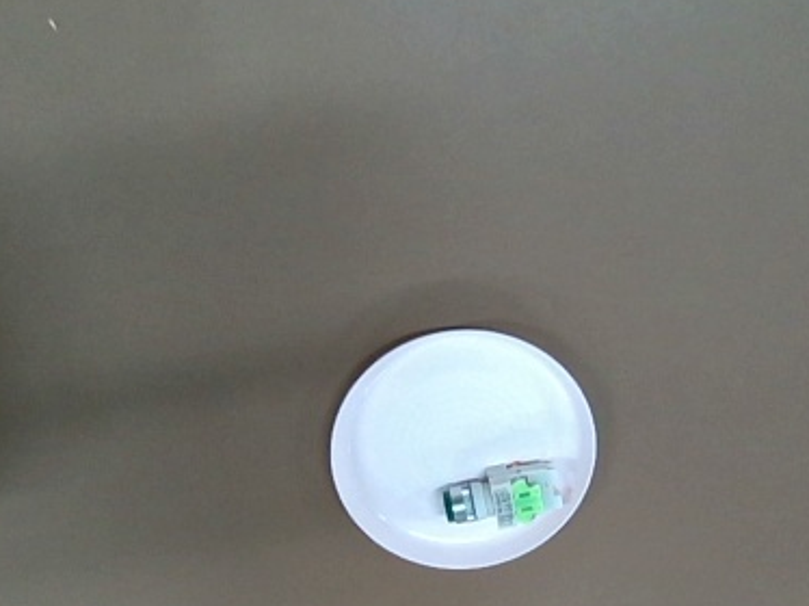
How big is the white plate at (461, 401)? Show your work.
True size: about 18.5 cm
Edges: (332, 449), (595, 449)
Apparent size = 595 - 332 = 263 px
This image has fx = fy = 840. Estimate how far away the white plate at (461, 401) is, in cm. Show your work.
Distance = focal length * true size / apparent size = 840 * 18.5 / 263 = 59.1 cm
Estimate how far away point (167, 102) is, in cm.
49.1
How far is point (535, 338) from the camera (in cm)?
57.0
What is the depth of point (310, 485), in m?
0.60
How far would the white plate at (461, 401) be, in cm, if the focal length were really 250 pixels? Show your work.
Distance = focal length * true size / apparent size = 250 * 18.5 / 263 = 17.6 cm
